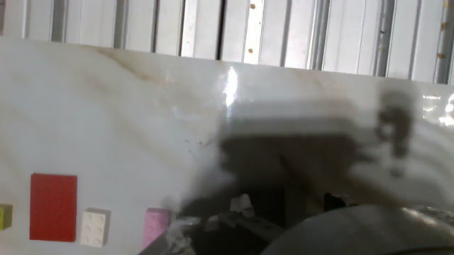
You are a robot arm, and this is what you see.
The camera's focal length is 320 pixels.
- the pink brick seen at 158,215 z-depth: 21.4 cm
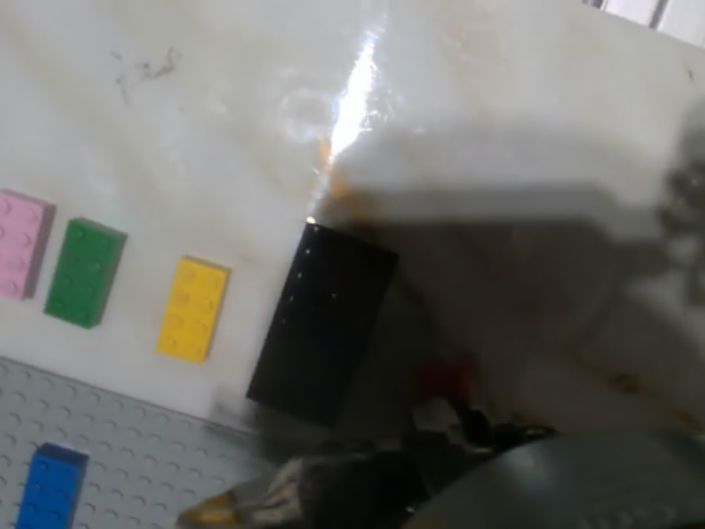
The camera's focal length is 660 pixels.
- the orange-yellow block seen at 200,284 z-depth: 21.1 cm
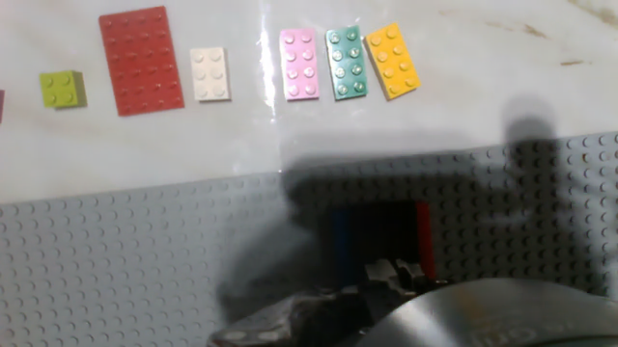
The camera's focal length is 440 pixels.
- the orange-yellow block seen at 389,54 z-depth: 20.7 cm
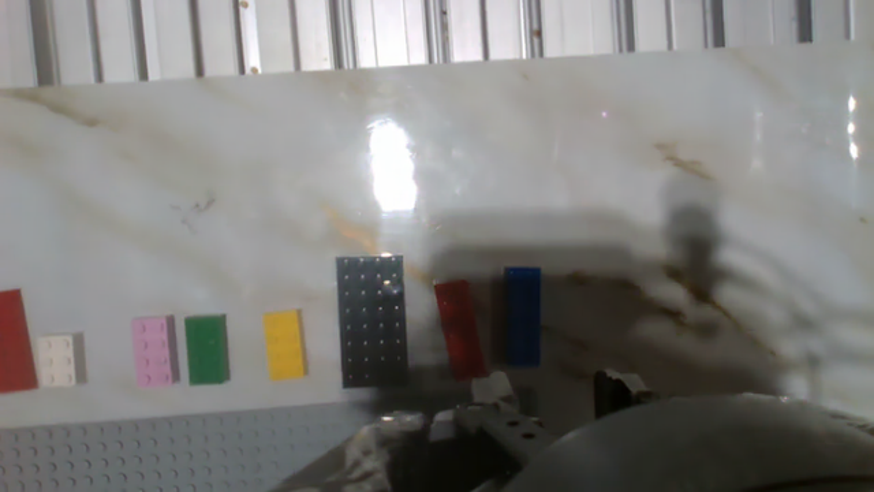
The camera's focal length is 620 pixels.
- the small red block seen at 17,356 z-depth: 29.1 cm
